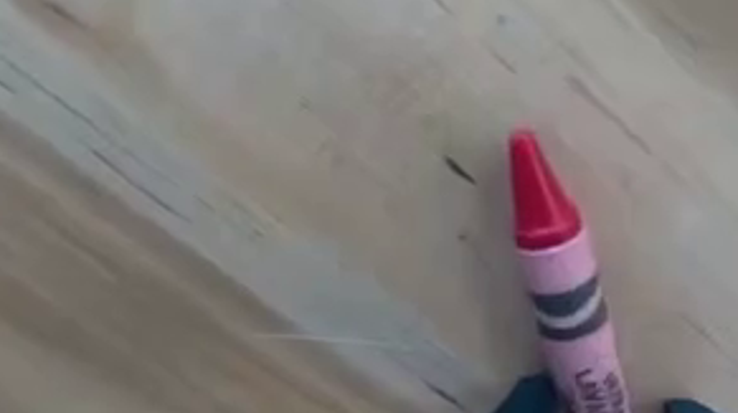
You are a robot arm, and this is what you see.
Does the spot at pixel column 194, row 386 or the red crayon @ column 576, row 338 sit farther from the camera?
the spot at pixel column 194, row 386
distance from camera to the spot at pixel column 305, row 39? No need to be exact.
~9 centimeters
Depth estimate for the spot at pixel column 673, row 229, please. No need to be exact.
~9 centimeters
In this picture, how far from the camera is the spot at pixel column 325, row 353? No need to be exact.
~11 centimeters
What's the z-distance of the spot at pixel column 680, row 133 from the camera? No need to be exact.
~8 centimeters
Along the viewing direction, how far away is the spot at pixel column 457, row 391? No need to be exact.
~11 centimeters
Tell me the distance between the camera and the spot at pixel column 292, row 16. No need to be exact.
~9 centimeters
